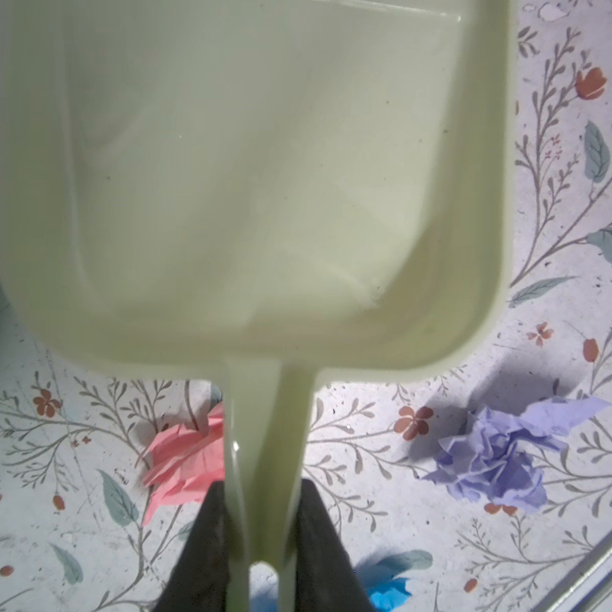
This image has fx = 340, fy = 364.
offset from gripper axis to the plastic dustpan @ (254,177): left 0.001 m, up 0.073 m
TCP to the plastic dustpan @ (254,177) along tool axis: 0.051 m
